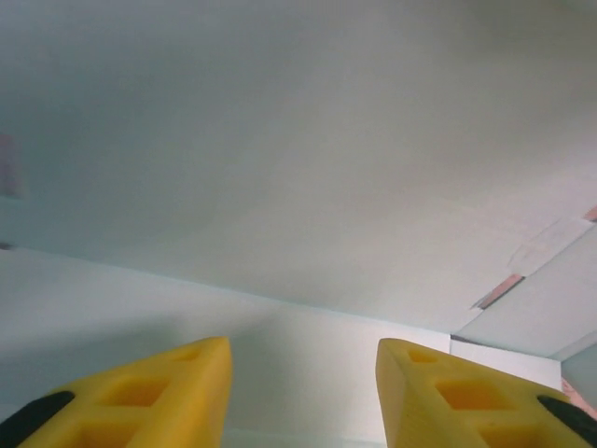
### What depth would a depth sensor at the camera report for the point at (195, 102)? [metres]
0.075 m

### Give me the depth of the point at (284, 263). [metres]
0.110 m

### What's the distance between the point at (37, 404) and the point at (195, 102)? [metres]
0.062 m

